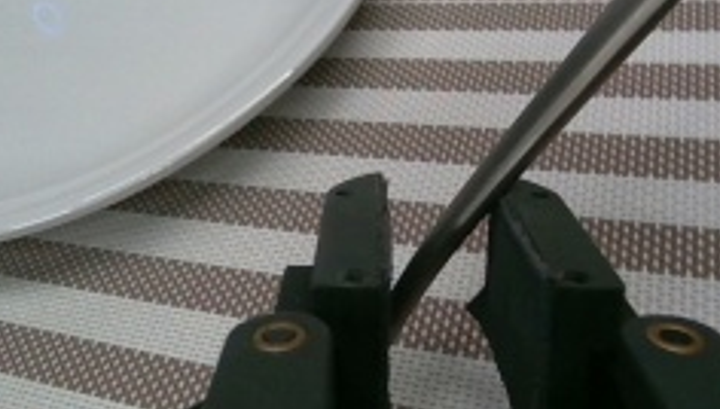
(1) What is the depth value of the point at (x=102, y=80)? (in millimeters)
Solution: That's 200 mm.
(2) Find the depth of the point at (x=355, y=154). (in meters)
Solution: Close to 0.162 m.
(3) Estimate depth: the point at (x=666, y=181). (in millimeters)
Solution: Depth: 135 mm.
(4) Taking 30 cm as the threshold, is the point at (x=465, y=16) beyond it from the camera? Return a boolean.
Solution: false
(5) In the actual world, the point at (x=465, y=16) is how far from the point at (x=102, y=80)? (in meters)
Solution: Around 0.109 m, point to point.
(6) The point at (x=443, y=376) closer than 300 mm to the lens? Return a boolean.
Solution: true
